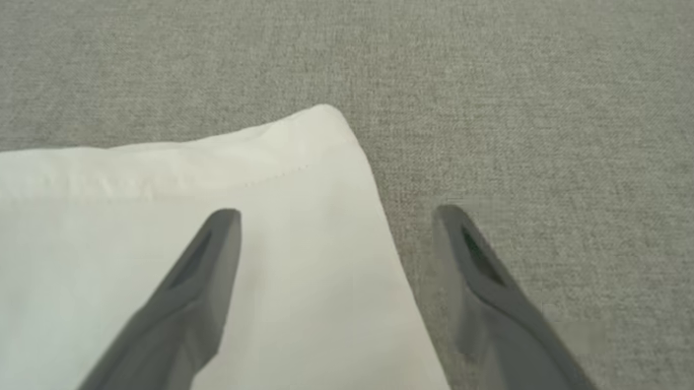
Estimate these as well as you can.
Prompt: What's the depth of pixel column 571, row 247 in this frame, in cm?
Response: About 11.1 cm.

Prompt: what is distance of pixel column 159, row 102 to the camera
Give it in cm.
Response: About 14.3 cm.

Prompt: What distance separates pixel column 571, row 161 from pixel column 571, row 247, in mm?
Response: About 26 mm.

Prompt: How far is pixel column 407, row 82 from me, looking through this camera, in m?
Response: About 0.143 m.

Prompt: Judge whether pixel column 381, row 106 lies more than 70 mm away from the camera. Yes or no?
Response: Yes.

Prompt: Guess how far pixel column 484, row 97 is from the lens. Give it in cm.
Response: About 13.8 cm.

